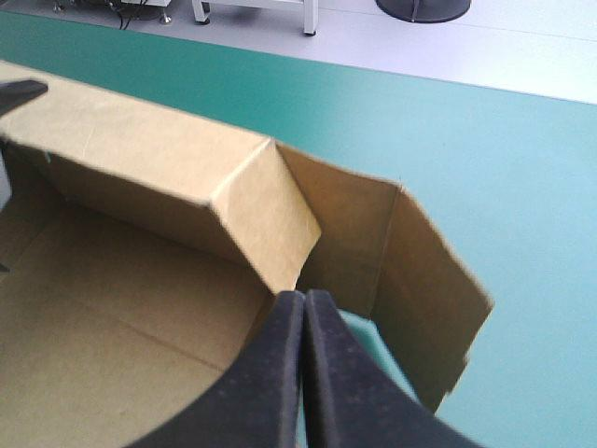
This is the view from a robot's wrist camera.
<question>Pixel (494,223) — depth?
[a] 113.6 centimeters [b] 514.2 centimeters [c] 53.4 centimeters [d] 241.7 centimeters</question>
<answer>[c] 53.4 centimeters</answer>
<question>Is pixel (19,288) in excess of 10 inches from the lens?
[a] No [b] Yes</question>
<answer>[b] Yes</answer>
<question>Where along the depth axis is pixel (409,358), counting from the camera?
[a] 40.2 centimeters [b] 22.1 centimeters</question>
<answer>[a] 40.2 centimeters</answer>
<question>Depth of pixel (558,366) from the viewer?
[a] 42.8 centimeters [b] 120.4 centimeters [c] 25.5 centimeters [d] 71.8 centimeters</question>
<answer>[a] 42.8 centimeters</answer>
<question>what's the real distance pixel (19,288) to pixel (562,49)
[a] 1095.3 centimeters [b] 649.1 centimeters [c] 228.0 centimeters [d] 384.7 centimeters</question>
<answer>[c] 228.0 centimeters</answer>
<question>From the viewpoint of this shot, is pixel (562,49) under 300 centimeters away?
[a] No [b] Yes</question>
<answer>[b] Yes</answer>
